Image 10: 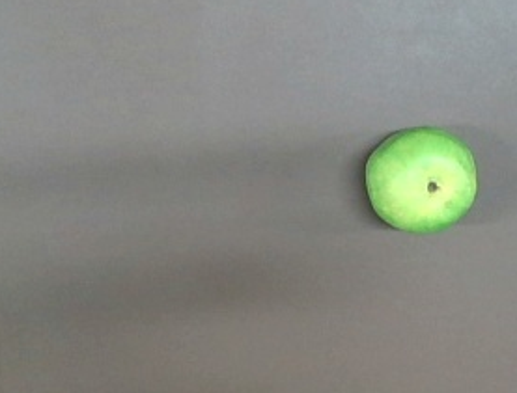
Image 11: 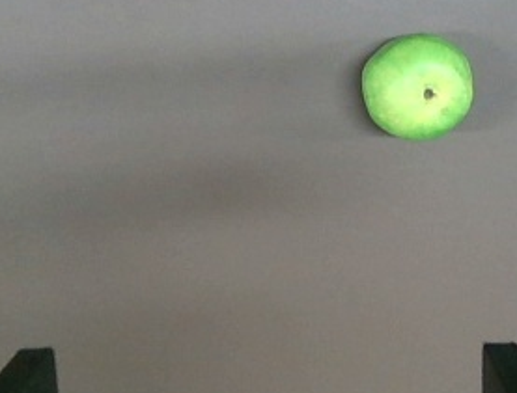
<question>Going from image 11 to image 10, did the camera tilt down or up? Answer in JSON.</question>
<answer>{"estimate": "up"}</answer>
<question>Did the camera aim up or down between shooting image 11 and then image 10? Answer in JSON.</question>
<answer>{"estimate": "up"}</answer>
